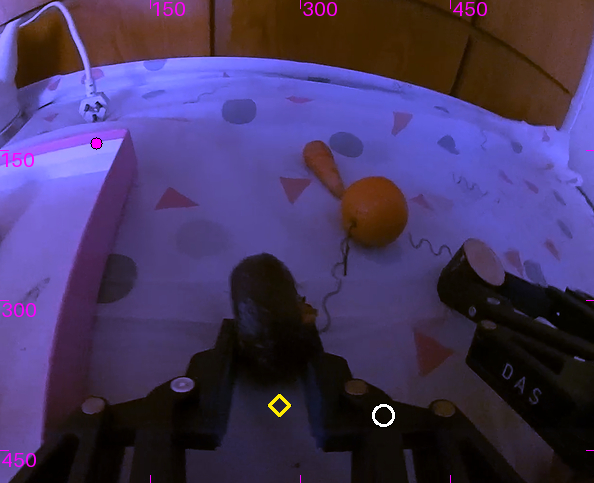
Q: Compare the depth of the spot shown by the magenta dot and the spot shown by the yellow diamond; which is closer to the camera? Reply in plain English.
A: the spot shown by the yellow diamond
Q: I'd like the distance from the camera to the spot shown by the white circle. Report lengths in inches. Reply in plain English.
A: It's 2.5 in away.
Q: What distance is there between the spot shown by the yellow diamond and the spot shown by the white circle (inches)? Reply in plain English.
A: I get 2.1 in.
